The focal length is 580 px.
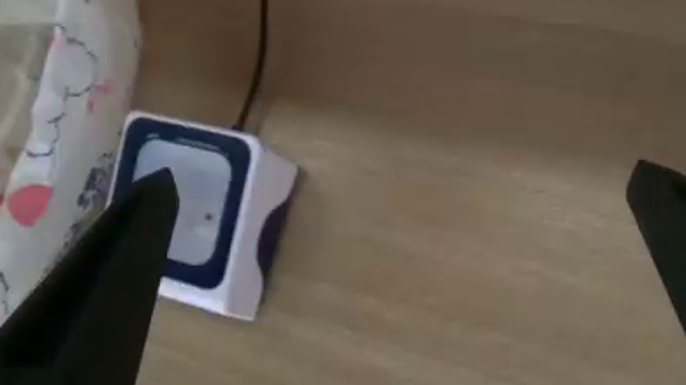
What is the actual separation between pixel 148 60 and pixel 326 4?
135 mm

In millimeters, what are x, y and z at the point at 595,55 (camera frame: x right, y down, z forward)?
(156, -85, 354)

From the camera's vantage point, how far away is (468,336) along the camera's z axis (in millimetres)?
331

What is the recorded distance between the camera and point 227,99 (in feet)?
1.311

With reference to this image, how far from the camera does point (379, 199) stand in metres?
0.360

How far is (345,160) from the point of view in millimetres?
371

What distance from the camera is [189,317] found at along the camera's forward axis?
36.7 centimetres

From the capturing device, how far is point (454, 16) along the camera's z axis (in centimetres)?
37.7

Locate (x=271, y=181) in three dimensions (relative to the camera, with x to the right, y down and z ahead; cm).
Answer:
(-4.3, -0.6, 35.3)

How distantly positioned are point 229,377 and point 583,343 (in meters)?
0.210

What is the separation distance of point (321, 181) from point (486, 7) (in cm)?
15.5

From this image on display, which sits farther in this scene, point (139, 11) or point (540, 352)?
point (139, 11)

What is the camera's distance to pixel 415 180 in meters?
0.358

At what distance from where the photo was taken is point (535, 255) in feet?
1.095

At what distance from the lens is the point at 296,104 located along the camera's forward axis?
38.8cm

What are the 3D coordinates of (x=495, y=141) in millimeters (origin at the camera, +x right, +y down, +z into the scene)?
(94, -31, 353)

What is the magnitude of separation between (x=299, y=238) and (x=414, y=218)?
2.88 inches

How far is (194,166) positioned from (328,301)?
0.376 ft

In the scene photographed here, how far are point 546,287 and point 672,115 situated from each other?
0.420 feet

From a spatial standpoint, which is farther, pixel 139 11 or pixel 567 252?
pixel 139 11
